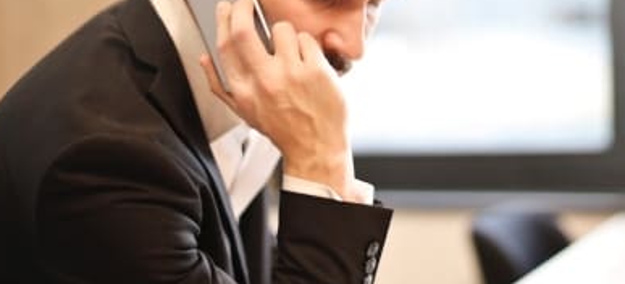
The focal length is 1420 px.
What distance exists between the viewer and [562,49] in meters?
3.55

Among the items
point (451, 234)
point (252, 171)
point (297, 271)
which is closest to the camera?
point (297, 271)

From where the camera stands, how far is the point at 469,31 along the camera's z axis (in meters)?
3.63

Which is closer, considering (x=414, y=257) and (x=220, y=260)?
(x=220, y=260)

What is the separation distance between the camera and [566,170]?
3.55 m

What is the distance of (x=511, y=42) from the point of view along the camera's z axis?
360 cm

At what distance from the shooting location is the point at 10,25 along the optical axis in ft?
12.0

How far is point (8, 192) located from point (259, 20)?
1.00ft

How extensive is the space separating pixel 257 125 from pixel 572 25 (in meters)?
2.22

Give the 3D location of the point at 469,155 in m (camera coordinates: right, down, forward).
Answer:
(0.40, 0.04, 3.62)

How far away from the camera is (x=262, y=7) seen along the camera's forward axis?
152 cm

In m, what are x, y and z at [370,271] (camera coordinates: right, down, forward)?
(0.06, 0.13, 1.42)

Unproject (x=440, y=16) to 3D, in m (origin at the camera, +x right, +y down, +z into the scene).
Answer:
(0.33, -0.32, 3.65)

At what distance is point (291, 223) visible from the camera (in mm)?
1407

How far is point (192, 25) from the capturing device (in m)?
1.50

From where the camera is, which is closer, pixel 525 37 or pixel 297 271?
pixel 297 271

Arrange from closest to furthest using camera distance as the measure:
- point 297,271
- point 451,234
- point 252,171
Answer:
point 297,271 < point 252,171 < point 451,234

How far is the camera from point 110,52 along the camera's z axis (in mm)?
1477

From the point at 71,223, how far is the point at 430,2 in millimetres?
2406

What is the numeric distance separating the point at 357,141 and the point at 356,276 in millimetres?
2336

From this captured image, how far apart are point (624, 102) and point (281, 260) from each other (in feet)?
7.33

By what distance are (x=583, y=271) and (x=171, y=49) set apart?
1057mm
